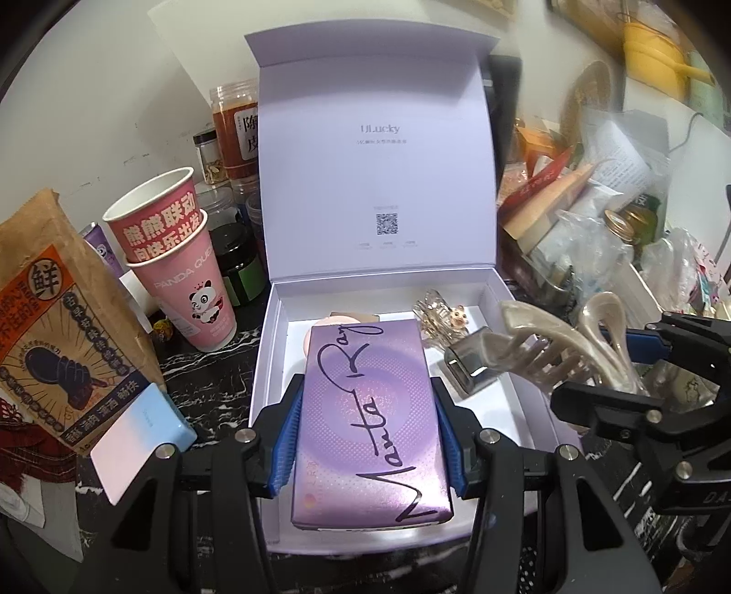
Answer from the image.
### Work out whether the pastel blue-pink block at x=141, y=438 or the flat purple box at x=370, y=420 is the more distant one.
the pastel blue-pink block

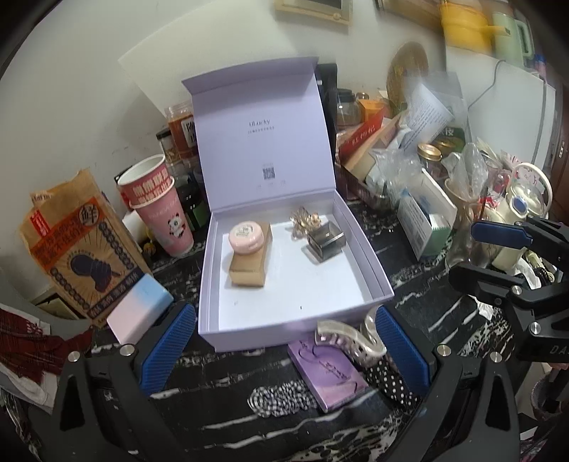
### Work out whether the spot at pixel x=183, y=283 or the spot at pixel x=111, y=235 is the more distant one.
the spot at pixel x=183, y=283

